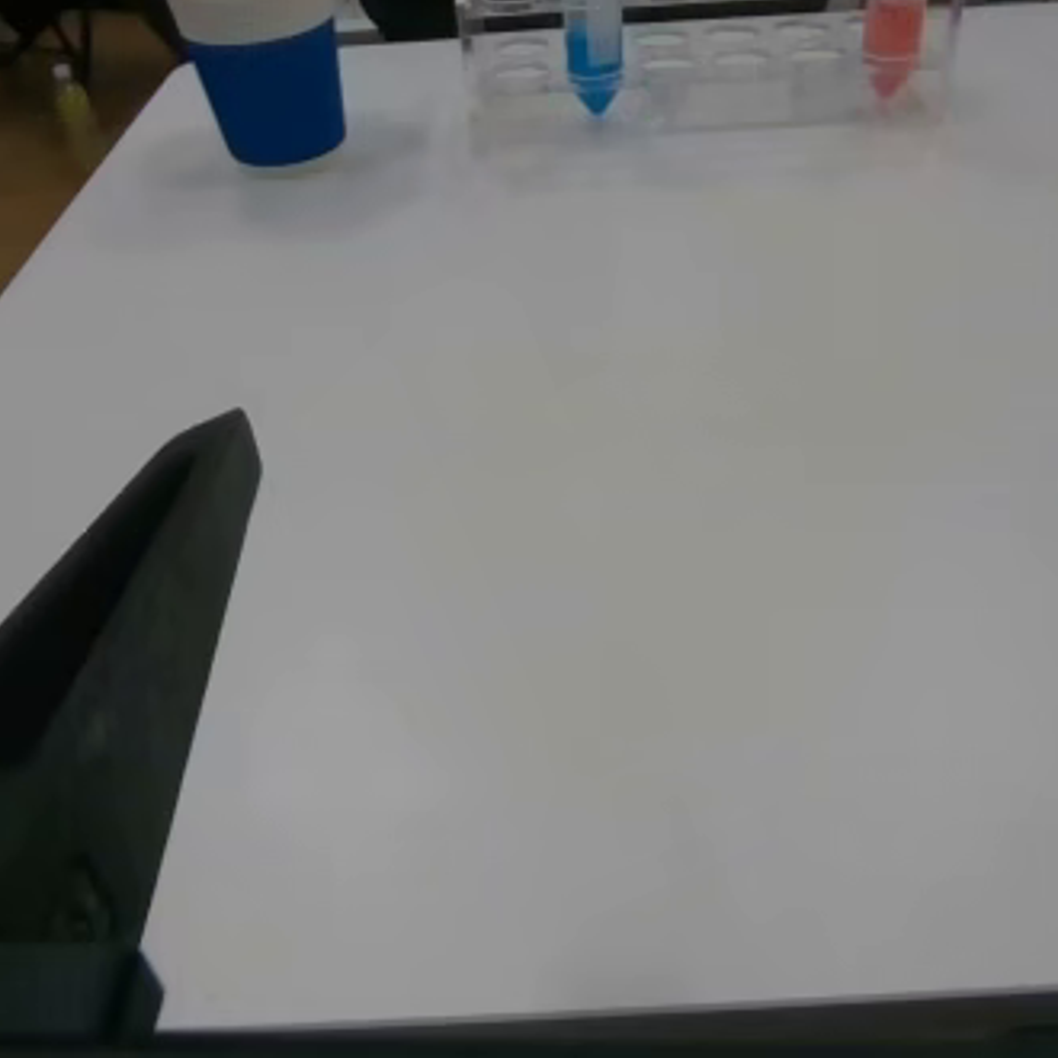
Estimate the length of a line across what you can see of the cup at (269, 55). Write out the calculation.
Real size ≈ 6.5 cm
Edge pixels: (192, 63), (336, 49)
Apparent size = √((336 - 192)² + (63 - 49)²) = 145 px
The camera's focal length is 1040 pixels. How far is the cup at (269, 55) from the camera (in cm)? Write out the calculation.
Distance from the camera = focal length · real size / apparent size = 1040 · 6.5 / 145 = 46.6 cm
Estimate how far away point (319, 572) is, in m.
0.309
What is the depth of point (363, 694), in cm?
27.5
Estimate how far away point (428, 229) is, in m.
0.460
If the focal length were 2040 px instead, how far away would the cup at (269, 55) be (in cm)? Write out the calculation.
Distance from the camera = focal length · real size / apparent size = 2040 · 6.5 / 145 = 91.4 cm
